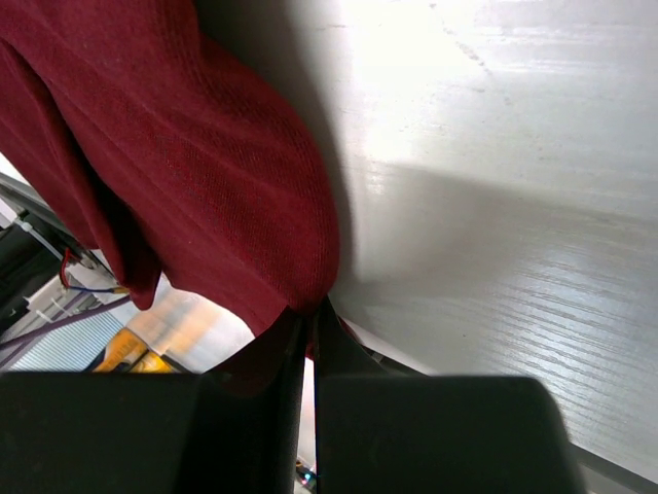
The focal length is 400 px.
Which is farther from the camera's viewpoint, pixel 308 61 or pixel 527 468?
pixel 308 61

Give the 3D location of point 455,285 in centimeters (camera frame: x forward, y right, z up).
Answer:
(9.1, 2.9, -0.7)

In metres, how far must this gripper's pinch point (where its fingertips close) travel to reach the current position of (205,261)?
0.047

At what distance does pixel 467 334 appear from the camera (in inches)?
4.06

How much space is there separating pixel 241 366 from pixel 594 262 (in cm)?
6.5

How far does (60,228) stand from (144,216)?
0.263 meters

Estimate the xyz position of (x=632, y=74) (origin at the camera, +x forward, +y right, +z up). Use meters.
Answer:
(0.044, 0.034, 0.020)

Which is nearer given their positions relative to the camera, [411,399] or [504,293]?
[411,399]

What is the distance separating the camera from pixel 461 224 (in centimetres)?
7.6

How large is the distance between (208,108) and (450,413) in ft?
0.222

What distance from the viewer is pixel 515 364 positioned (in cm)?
10.1

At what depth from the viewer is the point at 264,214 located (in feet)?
0.338

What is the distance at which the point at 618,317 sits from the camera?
0.230 feet

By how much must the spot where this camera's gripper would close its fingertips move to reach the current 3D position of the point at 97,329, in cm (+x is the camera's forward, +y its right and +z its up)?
(63.8, -45.2, -13.5)

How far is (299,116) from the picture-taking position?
7.9 centimetres

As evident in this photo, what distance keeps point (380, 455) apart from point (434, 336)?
8.9 cm

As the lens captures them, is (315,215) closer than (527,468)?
No

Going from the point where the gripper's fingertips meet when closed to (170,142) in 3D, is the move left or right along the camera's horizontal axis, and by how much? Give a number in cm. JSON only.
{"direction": "left", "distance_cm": 3.5}

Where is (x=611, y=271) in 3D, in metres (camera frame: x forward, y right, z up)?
(0.064, 0.045, -0.003)

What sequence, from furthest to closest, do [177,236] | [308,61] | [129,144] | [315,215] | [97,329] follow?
[97,329], [177,236], [129,144], [315,215], [308,61]

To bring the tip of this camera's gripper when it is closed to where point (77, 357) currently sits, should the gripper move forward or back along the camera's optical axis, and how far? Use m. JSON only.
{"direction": "forward", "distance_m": 0.619}

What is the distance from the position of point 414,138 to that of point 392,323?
70 mm

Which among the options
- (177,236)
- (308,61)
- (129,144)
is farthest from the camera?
(177,236)

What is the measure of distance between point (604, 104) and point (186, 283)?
0.191 m

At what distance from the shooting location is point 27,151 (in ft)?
0.642

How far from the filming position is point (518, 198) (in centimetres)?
6.4

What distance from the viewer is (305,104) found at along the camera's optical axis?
0.249ft
